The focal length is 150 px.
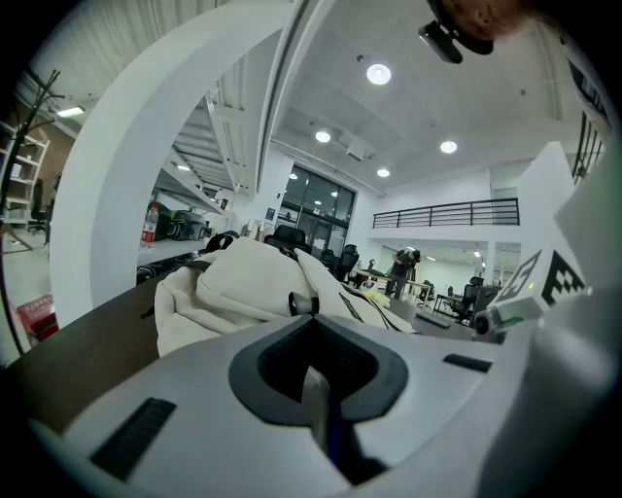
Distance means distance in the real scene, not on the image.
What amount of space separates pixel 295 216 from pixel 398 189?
5.018 metres

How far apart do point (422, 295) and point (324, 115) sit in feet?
26.057

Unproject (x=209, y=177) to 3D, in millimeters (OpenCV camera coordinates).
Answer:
(-1413, -916, 1683)

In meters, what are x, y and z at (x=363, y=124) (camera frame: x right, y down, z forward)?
(1.892, -4.290, 4.259)

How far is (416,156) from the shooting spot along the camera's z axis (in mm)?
4577

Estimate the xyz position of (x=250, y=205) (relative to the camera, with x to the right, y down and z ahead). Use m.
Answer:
(-2.303, -1.427, 5.171)

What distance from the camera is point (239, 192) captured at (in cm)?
498.4

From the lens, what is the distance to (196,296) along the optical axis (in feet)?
0.365

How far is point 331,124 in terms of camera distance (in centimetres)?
463.8

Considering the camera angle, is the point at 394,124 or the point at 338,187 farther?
the point at 338,187

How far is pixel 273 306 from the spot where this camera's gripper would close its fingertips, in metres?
0.051

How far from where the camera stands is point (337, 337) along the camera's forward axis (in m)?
0.077

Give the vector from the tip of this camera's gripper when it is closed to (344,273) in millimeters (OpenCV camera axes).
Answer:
(555, 463, 2324)

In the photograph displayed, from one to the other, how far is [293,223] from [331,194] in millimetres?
2280

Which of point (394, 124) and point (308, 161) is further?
point (308, 161)

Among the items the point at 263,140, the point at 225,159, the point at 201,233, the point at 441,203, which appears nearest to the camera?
the point at 225,159

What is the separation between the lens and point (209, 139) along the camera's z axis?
839mm

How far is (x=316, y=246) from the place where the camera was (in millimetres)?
6357

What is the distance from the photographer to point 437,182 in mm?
4413

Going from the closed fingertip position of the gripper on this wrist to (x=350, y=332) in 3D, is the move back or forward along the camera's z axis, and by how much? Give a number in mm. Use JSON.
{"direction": "back", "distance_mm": 34}

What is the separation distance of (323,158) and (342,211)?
256.8 cm

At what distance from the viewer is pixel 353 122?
427.3 centimetres

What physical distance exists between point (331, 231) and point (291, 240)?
5175 mm

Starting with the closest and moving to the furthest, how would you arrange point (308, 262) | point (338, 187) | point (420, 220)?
point (308, 262) → point (420, 220) → point (338, 187)

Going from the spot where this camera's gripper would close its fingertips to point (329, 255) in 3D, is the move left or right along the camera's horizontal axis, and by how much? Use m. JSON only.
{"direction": "right", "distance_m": 0.616}

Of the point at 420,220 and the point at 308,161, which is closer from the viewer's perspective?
the point at 420,220

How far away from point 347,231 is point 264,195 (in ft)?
13.053
